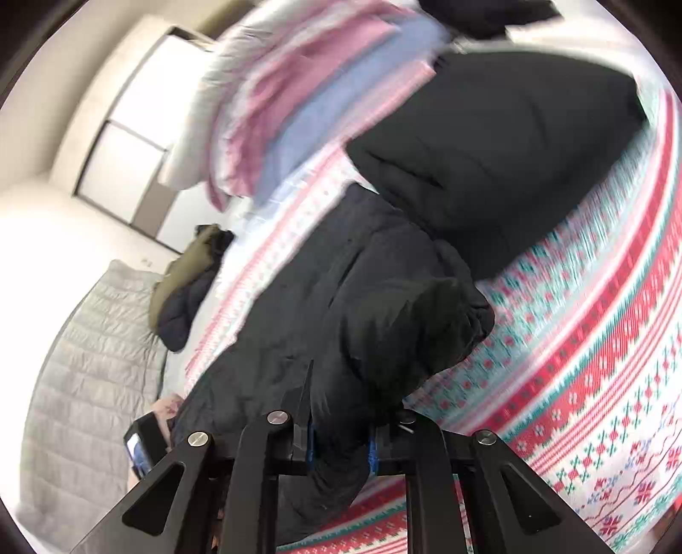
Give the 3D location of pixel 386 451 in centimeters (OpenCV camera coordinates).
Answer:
(1.3, 4.6, 6.8)

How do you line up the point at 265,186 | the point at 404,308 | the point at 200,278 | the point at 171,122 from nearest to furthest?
the point at 404,308 → the point at 265,186 → the point at 200,278 → the point at 171,122

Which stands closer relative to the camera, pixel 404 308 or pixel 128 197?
pixel 404 308

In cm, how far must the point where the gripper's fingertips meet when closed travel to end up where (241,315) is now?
51.7

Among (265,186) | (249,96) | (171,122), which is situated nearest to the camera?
(249,96)

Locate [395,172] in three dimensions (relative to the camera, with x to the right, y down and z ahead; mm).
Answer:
(57, -132, 257)

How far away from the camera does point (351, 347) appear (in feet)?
0.258

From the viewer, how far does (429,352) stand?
0.270ft

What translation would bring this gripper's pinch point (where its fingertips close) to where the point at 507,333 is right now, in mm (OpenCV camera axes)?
(122, -8, 41)

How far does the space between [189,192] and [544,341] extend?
102.48 inches

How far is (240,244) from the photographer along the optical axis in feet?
2.835

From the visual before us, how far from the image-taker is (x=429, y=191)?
20.9 cm

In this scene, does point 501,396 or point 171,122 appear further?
point 171,122

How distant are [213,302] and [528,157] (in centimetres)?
89.7

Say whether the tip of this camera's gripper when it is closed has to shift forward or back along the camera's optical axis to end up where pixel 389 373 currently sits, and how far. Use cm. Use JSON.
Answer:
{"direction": "back", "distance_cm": 5.0}

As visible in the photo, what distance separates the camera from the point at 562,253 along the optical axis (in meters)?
0.155

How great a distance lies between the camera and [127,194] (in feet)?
5.662

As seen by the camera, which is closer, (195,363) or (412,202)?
(412,202)

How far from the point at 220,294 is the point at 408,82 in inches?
32.97

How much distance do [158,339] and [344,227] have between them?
4.571 feet

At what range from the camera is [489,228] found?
17.5cm

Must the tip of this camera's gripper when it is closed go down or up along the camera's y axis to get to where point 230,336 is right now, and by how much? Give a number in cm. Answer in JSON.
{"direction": "down", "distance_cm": 5.8}

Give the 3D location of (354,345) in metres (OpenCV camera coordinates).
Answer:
(0.003, 0.015, 0.078)

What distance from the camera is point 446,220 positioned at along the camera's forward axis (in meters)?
0.188

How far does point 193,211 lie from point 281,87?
203.9 centimetres

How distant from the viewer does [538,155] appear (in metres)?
0.131

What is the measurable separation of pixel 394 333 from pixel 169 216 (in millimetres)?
2692
